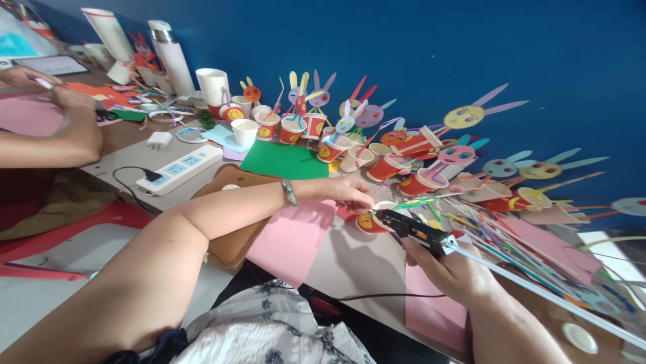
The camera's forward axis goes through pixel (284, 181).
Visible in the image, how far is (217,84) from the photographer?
419 millimetres

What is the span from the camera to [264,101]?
0.524 m

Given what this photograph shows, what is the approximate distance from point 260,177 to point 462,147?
0.454m

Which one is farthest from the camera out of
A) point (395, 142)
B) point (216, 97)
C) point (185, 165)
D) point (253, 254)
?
point (216, 97)

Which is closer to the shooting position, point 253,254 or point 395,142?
point 253,254

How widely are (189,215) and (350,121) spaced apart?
42.7 centimetres

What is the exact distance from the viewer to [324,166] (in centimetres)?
46.0

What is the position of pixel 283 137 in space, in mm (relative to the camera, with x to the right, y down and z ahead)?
(-4, -174, 479)

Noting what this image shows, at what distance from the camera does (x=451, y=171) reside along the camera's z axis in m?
0.425

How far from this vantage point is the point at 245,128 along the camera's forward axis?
42.9cm

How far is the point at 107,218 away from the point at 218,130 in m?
0.610

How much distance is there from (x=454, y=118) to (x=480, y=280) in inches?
15.39

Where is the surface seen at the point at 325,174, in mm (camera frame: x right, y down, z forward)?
(113, -27, 443)

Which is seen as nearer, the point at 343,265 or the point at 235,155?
the point at 343,265

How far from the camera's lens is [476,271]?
173mm

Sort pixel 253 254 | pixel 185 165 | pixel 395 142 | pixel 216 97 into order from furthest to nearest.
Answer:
pixel 216 97, pixel 395 142, pixel 185 165, pixel 253 254

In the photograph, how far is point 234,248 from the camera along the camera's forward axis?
0.858 feet

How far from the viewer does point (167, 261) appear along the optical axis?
0.176 metres

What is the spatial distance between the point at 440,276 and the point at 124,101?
89.7cm

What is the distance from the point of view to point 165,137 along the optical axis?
0.424 meters

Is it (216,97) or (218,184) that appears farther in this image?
(216,97)

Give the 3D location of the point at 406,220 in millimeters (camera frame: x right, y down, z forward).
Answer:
(156, 67, 207)

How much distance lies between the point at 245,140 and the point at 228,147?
5.7 centimetres
